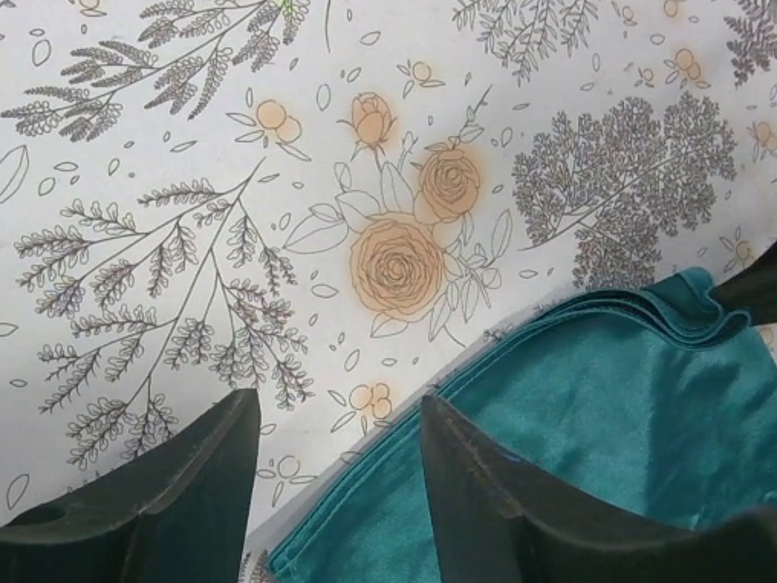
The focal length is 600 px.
* **forward reach from the fingertips to the cloth near x=444, y=149:** 4.9 inches
* **the cloth near x=444, y=149 L-R distance from jaws:** 1.6 inches to the right
